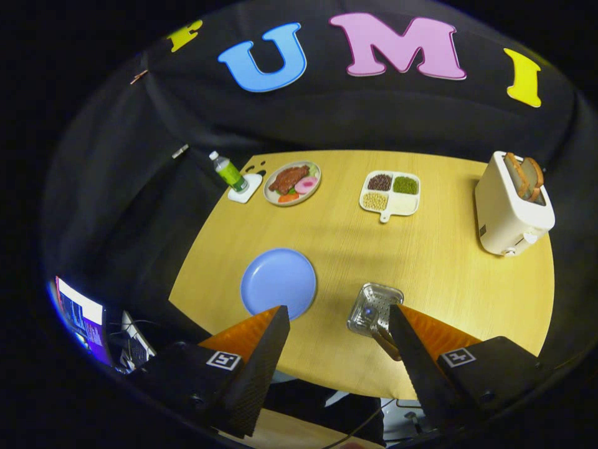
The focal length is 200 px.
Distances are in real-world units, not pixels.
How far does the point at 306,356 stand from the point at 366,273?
256 millimetres

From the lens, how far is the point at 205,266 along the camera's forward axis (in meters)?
0.628

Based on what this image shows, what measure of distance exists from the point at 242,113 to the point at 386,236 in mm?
785

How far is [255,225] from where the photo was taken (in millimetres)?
643

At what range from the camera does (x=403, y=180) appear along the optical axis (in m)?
0.507

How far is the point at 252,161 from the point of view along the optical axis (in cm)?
92.4

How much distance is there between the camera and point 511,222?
0.201 m

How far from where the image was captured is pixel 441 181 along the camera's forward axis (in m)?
0.469

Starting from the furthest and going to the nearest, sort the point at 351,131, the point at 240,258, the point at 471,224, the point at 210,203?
the point at 210,203 → the point at 351,131 → the point at 240,258 → the point at 471,224

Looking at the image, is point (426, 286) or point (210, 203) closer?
point (426, 286)

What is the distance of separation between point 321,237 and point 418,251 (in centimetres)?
24.3

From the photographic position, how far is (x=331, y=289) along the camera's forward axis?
429 mm

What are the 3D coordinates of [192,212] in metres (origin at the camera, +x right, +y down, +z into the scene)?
(-0.641, -0.083, 1.096)

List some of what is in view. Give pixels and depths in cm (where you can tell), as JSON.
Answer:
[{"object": "wooden table", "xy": [434, 262], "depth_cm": 36.3}, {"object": "brown handle", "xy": [385, 342]}, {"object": "green bottle", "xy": [227, 173], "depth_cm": 68.9}, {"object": "white toaster", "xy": [514, 201], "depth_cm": 19.1}, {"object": "blue plate", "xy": [278, 282], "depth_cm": 48.5}, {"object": "wire cutlery holder", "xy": [374, 307]}]

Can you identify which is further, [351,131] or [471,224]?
[351,131]

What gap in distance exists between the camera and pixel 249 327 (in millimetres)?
112

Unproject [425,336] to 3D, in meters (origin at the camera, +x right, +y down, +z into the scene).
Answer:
(0.065, 0.071, 0.079)

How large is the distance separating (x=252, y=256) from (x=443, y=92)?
80.0 cm
